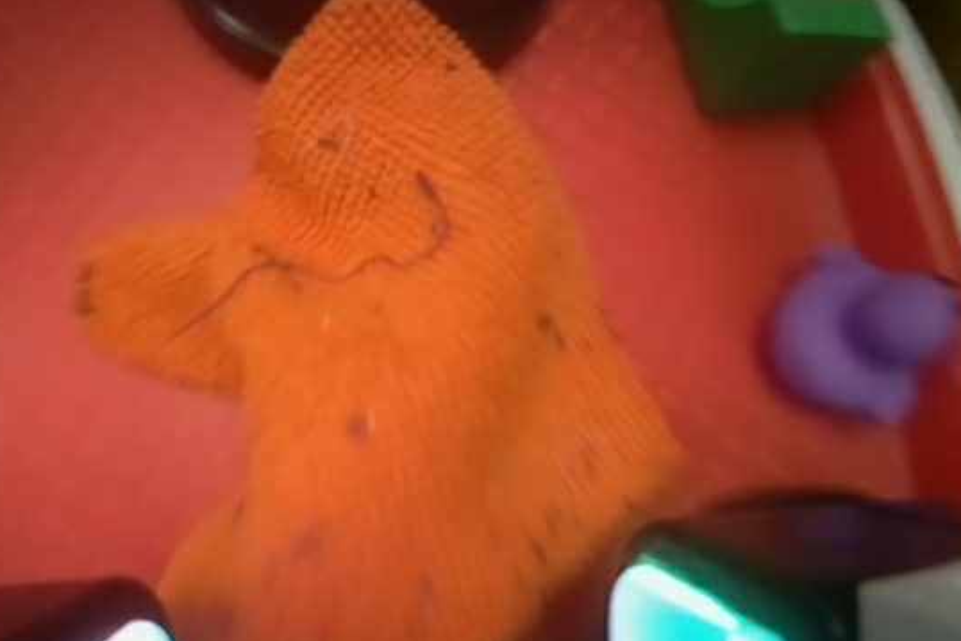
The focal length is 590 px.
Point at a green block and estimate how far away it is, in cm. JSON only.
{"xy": [765, 27], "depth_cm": 10.6}
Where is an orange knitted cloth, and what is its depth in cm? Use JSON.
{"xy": [397, 413], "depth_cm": 7.3}
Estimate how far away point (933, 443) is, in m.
0.120
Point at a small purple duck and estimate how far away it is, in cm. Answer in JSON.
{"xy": [863, 332], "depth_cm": 10.7}
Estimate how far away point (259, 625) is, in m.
0.071
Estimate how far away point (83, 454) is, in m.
0.110
